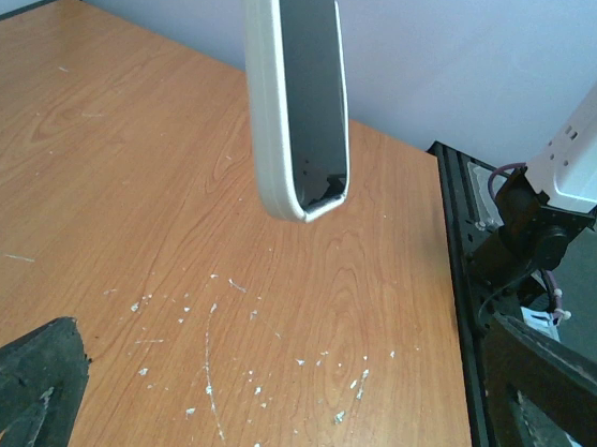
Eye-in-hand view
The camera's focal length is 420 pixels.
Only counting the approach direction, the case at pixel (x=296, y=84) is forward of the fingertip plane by nine centimetres.
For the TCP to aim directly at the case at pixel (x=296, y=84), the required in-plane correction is one centimetre to the right and four centimetres up.
